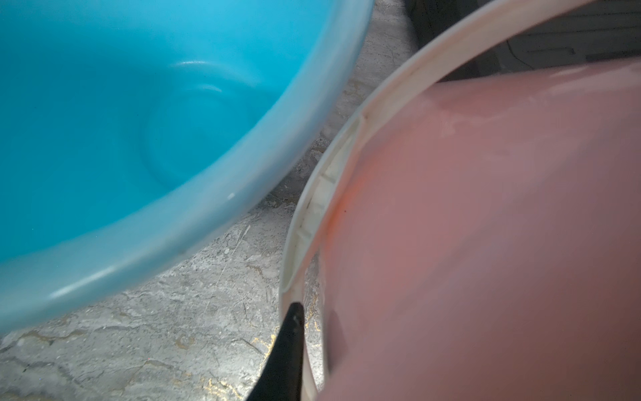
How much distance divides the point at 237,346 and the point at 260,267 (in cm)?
6.5

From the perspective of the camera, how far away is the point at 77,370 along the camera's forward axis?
0.181m

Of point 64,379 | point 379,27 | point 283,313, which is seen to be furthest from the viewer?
point 379,27

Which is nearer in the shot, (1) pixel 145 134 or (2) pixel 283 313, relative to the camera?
(2) pixel 283 313

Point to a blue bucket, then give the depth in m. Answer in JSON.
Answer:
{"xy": [139, 139], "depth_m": 0.200}

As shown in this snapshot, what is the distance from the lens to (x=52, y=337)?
18.4 cm

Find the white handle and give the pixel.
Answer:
[322,194]

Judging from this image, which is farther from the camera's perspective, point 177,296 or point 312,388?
point 177,296

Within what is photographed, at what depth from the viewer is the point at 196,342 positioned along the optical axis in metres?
0.195

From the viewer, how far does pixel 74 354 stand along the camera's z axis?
0.183 meters

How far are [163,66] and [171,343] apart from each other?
0.230 m

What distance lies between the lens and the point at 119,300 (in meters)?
0.194

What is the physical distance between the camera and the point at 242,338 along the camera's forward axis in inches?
7.91

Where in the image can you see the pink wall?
(485,225)

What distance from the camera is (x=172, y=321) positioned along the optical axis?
196 millimetres

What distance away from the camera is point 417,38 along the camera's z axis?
28.4cm

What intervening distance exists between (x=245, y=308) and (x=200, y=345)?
4.5 centimetres

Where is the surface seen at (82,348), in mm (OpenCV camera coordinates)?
(-192, 121, 184)

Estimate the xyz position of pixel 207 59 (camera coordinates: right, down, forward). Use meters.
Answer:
(-0.102, -0.116, 0.211)

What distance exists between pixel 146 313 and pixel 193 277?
0.045 m
